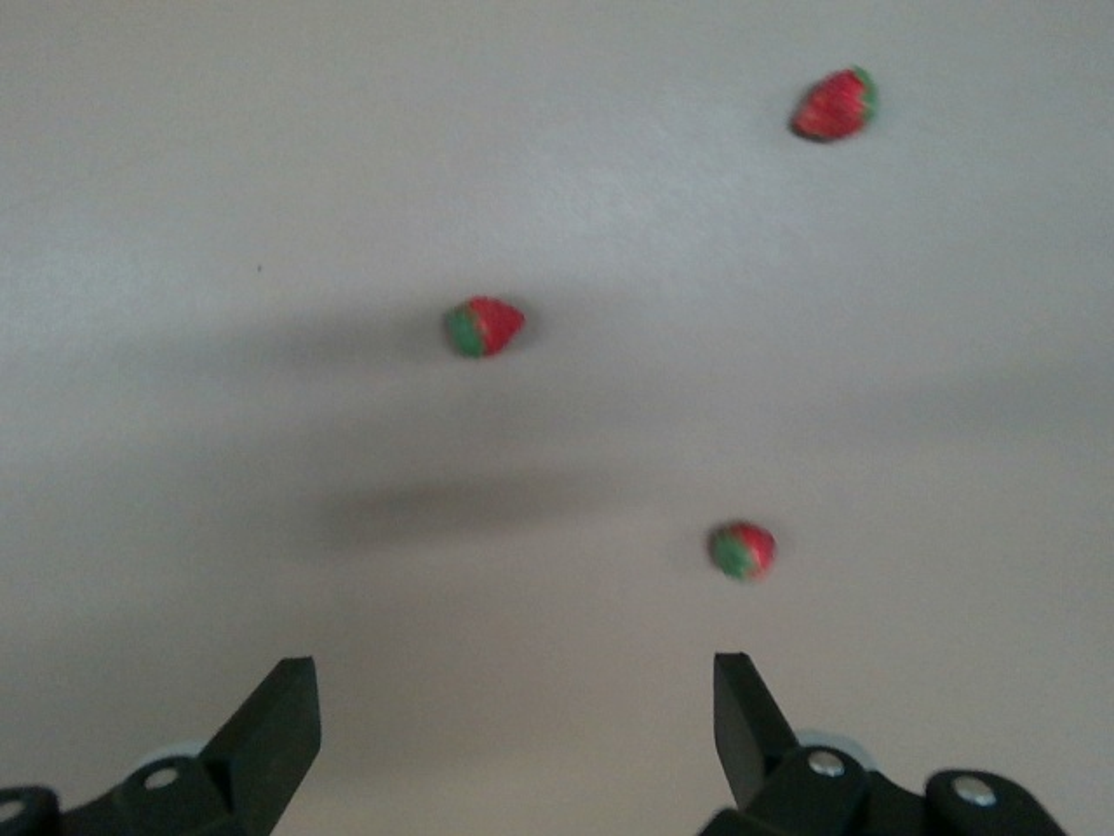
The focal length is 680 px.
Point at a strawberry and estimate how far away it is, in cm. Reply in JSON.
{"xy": [838, 108], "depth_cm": 33.2}
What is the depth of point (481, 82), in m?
0.34
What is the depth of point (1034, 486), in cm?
39.6
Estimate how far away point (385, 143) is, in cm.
35.2
